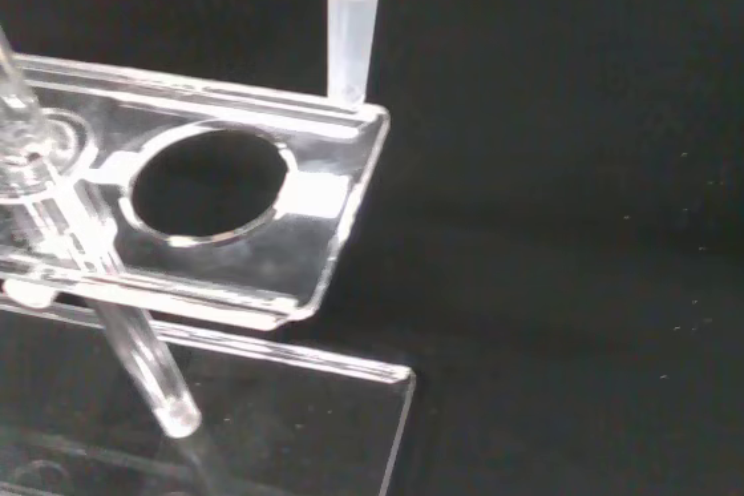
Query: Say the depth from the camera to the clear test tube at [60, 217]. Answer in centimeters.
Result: 22.1 cm
